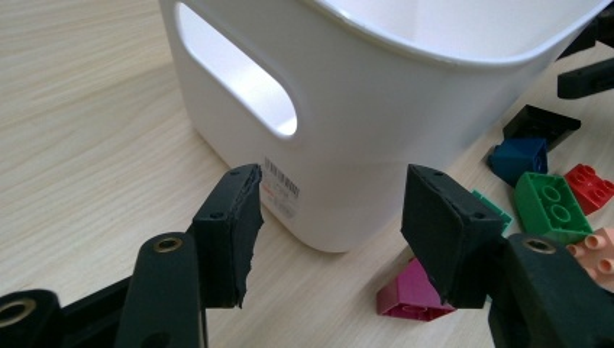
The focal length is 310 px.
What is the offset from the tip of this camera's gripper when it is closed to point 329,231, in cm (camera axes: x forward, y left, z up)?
(4.9, -0.2, -2.3)

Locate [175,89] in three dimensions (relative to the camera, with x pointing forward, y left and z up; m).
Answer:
(0.260, 0.108, 0.070)

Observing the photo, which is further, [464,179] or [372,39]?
[464,179]

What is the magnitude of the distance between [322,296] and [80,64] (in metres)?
0.27

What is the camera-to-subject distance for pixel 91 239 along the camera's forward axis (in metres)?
0.18

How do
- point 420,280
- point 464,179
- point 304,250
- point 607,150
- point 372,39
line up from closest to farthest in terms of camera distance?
point 372,39, point 420,280, point 304,250, point 464,179, point 607,150

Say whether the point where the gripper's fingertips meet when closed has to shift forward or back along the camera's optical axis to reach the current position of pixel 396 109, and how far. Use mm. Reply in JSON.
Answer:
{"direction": "back", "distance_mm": 26}

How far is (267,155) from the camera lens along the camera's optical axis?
0.492 feet

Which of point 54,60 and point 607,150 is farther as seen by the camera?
point 607,150

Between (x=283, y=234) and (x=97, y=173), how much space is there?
0.13m

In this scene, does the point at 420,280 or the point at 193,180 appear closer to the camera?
the point at 420,280

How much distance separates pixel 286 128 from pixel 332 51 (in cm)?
16.0

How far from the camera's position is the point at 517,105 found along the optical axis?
1.056 ft

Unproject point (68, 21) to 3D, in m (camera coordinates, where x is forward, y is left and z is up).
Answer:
(0.290, 0.221, 0.142)

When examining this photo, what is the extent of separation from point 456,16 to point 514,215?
18.0 cm

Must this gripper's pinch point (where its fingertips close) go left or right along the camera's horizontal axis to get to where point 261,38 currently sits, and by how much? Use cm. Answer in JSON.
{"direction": "left", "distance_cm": 2.5}

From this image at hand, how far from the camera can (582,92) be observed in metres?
0.23

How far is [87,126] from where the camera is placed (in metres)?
0.23

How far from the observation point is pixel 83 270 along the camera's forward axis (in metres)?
0.17

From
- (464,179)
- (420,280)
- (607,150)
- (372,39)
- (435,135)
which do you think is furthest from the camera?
(607,150)

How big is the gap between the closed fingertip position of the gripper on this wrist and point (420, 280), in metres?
0.09

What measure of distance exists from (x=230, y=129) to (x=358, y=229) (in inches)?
3.35

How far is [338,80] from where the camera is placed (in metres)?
0.09

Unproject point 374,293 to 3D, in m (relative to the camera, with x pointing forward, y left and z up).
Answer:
(0.187, -0.041, -0.072)

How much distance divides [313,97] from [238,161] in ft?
0.32

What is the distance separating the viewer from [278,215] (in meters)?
0.18

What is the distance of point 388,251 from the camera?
204 mm
